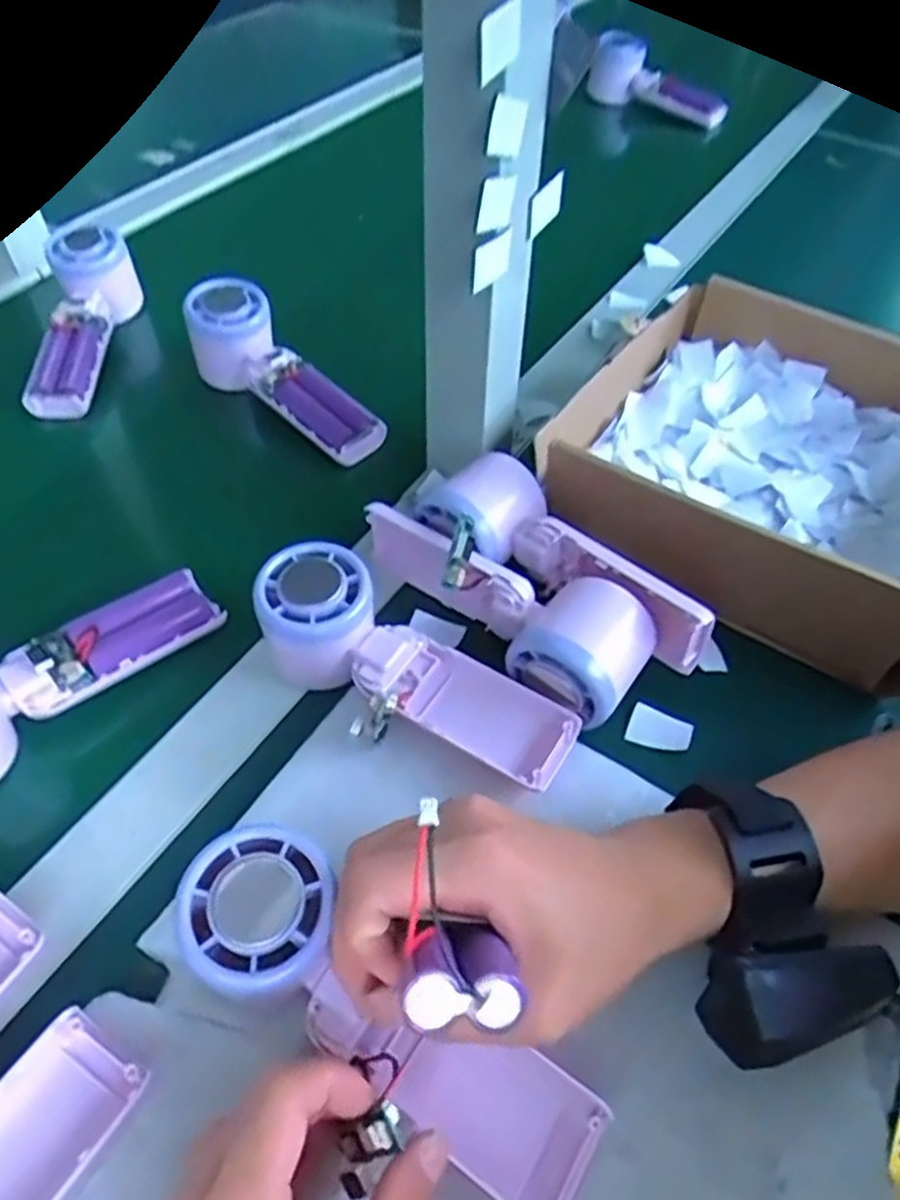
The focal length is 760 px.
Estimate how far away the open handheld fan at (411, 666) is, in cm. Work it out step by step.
Edge pixels: (258, 572), (550, 783)
Physical span ≈ 16.9 cm
Span in pixels = √((550 - 258)² + (783 - 572)²) = 360 px
Depth = focal length × physical span / span in pixels = 760 × 16.9 / 360 = 35.7 cm
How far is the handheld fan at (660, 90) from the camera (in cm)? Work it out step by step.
Edge pixels: (588, 70), (728, 105)
Physical span ≈ 16.5 cm
Span in pixels = √((728 - 588)² + (105 - 70)²) = 144 px
Depth = focal length × physical span / span in pixels = 760 × 16.5 / 144 = 87.1 cm
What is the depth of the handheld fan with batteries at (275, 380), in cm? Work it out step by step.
Edge pixels: (192, 288), (354, 466)
Physical span ≈ 16.5 cm
Span in pixels = √((354 - 192)² + (466 - 288)²) = 241 px
Depth = focal length × physical span / span in pixels = 760 × 16.5 / 241 = 52.0 cm
